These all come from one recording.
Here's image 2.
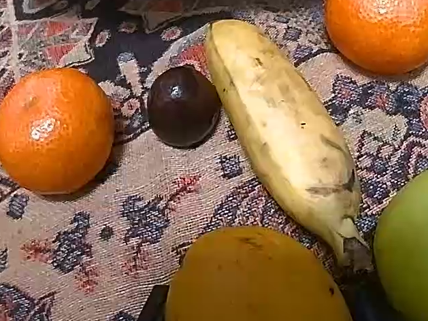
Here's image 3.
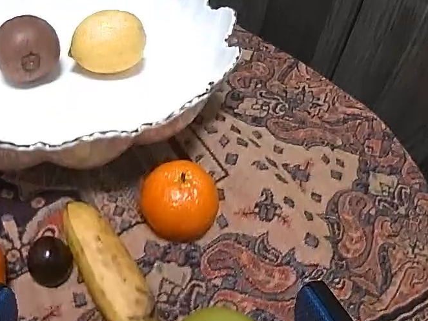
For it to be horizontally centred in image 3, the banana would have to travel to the right.
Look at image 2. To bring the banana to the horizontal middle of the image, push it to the left.
